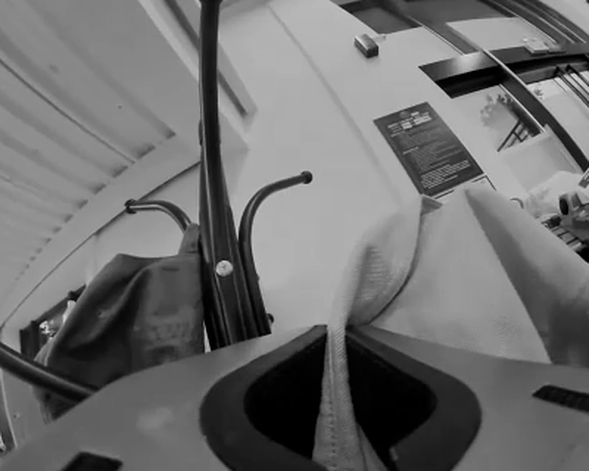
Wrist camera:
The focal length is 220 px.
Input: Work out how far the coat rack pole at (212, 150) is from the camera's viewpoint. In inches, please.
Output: 6.8
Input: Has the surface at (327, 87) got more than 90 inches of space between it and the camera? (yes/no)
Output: no
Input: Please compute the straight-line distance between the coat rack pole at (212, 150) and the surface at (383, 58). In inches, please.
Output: 54.6
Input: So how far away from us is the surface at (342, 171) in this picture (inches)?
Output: 35.2
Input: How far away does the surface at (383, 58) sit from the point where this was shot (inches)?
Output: 39.1
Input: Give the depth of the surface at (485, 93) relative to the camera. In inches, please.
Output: 43.7
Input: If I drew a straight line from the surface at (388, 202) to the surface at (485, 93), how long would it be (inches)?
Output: 57.3
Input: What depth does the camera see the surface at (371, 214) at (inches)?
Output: 31.7
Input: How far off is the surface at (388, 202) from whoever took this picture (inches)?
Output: 31.2
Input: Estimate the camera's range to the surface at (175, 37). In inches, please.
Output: 24.7
